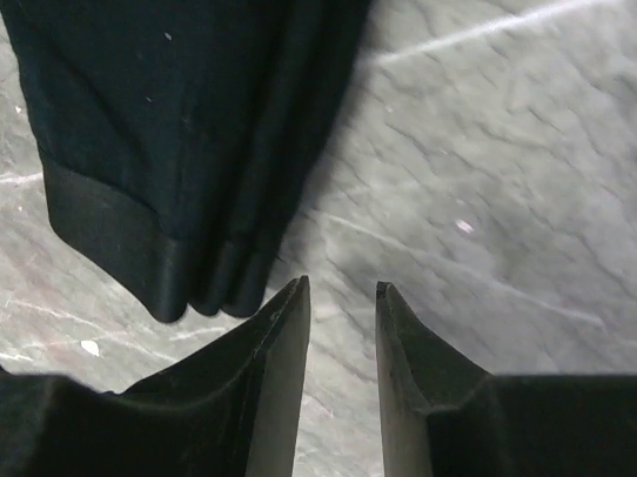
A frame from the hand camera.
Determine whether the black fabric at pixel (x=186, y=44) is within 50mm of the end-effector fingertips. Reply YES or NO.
NO
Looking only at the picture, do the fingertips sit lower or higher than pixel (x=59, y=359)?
higher
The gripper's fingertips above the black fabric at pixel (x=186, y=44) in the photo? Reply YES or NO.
NO
